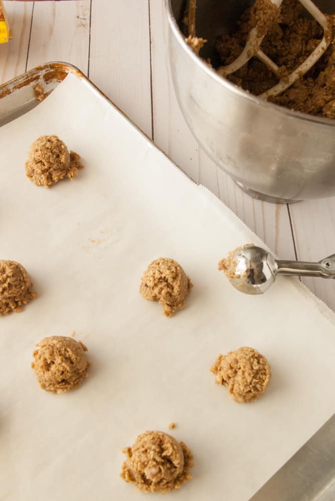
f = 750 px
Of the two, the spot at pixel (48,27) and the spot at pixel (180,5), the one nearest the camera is the spot at pixel (180,5).
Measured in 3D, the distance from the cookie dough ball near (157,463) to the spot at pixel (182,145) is 285 millimeters.
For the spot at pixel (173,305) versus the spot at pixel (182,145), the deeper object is the spot at pixel (182,145).
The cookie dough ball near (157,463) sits 493 millimeters from the camera.
